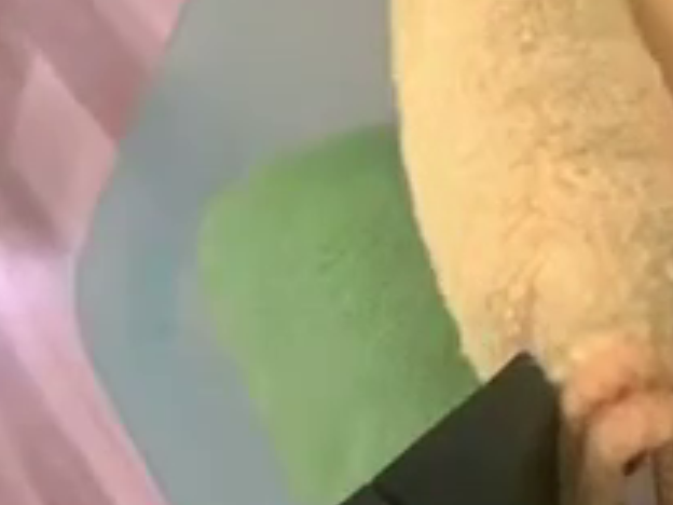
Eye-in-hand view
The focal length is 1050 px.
nearer item, the spot at column 221, row 464 vs the spot at column 587, row 451 = spot at column 587, row 451
the spot at column 253, row 422 observed depth (centimeters) = 30.4
depth to the spot at column 105, row 419 (centimeters) = 36.8
depth reading for the spot at column 124, row 218 (centimeters) = 36.0
camera range to the spot at column 399, row 273 (centimeters) = 17.8
the spot at column 250, row 432 distance from lens (centimeters) = 30.5
